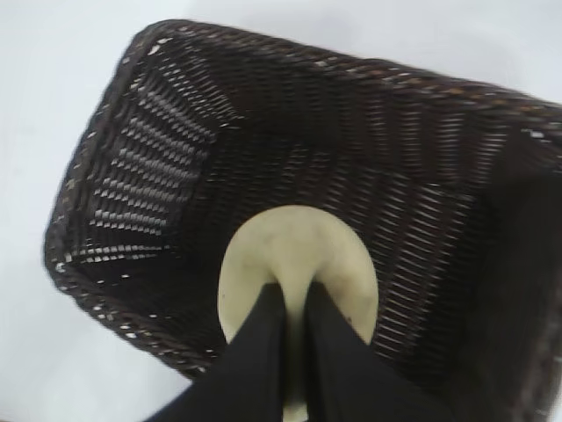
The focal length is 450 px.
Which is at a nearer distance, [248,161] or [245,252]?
[245,252]

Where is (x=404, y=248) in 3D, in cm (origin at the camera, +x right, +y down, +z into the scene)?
(8.3, 3.2, 31.0)

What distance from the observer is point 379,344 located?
295mm

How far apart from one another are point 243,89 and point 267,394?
0.913 ft

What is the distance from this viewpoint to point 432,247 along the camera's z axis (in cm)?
30.5

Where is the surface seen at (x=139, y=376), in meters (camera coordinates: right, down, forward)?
(-0.111, 0.134, 0.347)

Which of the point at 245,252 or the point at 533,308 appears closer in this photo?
the point at 245,252

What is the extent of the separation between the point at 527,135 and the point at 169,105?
236mm

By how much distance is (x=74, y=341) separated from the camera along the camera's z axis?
370mm

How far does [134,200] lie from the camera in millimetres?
334

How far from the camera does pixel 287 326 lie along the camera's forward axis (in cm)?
10.4

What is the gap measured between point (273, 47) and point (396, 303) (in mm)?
181

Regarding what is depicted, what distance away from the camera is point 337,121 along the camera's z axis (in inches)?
11.80

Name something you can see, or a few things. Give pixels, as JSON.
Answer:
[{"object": "pastry", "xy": [298, 255]}]

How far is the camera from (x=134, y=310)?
0.266m

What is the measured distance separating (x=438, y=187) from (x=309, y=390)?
245 mm

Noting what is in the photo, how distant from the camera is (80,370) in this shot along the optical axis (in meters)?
0.360
